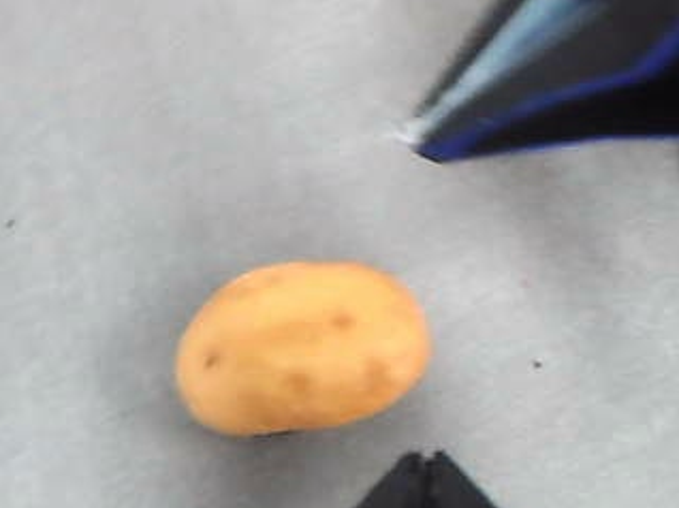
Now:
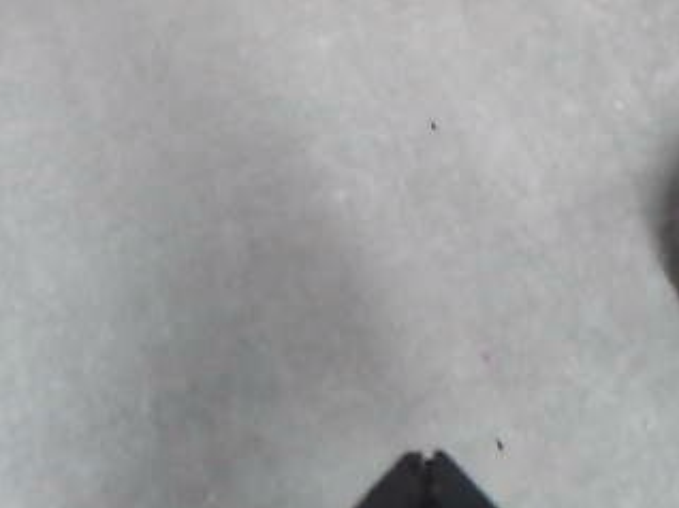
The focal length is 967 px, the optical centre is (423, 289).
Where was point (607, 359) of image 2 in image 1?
[642, 288]
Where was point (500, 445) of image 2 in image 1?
[537, 364]
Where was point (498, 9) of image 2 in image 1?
out of view
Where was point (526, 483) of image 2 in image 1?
[562, 399]
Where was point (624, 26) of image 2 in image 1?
out of view
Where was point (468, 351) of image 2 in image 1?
[509, 277]
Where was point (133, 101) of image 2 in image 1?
[198, 46]
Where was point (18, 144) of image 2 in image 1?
[91, 83]
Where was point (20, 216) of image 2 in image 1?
[91, 147]
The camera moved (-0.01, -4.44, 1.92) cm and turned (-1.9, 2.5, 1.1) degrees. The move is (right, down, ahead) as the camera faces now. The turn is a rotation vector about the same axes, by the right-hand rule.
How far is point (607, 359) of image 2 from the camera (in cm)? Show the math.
Match in image 1: (642, 288)
Lens distortion: small
Without the rotation = (642, 288) rotated by (1.9, -2.5, -1.1) degrees = (598, 252)
Shift in y = 252 − 359 = -107 px
Pixels from centre = 252 − 289 = -37 px
Depth = (focal length × move down − pixels from centre × move ahead) ÷ shift = (967 × (-4.44) − (-37) × 1.92) ÷ (-107) = (-4293.48 − (-71.04)) ÷ (-107) = -4222.44 ÷ (-107) = 39.5 cm
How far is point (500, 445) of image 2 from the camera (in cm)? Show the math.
Match in image 1: (537, 364)
Lens distortion: small
Without the rotation = (537, 364) rotated by (1.9, -2.5, -1.1) degrees = (495, 330)
Shift in y = 330 − 445 = -115 px
Pixels from centre = 330 − 289 = 41 px
Depth = (focal length × move down − pixels from centre × move ahead) ÷ shift = (967 × (-4.44) − 41 × 1.92) ÷ (-115) = (-4293.48 − 78.72) ÷ (-115) = -4372.2 ÷ (-115) = 38.0 cm
